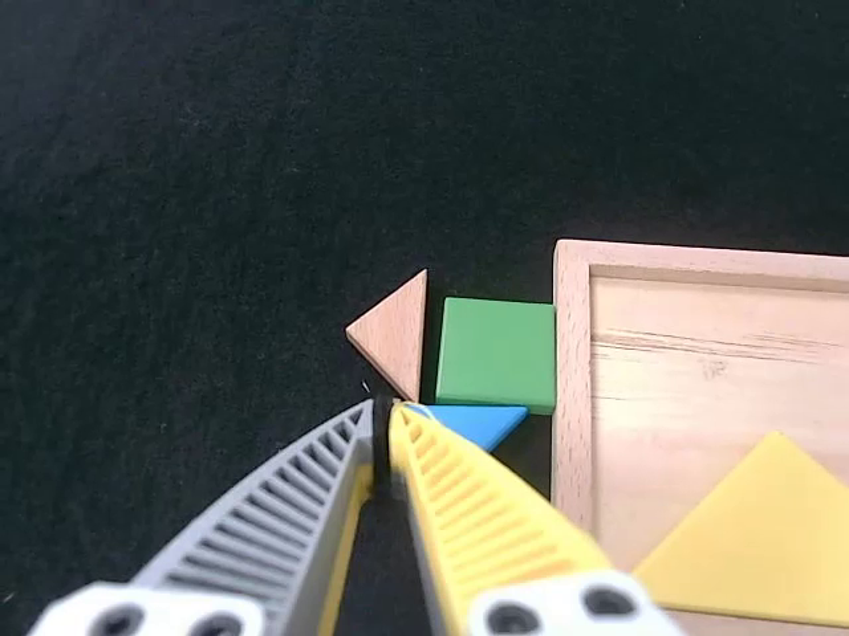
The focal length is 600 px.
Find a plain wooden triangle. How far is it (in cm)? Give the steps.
Location: (395, 343)
Opposite edges: (346, 330), (423, 335)
Size in the image = sqrt((423 - 346)^2 + (335 - 330)^2) = 77 px
Physical size: about 2.5 cm
Depth = focal length * physical size / size in the image = 600 * 2.5 / 77 = 19.5 cm
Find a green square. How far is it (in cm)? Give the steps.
Location: (496, 351)
Opposite edges: (440, 350), (555, 360)
Size in the image = sqrt((555 - 440)^2 + (360 - 350)^2) = 115 px
Physical size: about 3.5 cm
Depth = focal length * physical size / size in the image = 600 * 3.5 / 115 = 18.3 cm
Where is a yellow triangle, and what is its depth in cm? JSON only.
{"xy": [758, 531], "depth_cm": 16.0}
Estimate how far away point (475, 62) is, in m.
0.26
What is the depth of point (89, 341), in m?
0.20
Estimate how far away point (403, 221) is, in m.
0.22
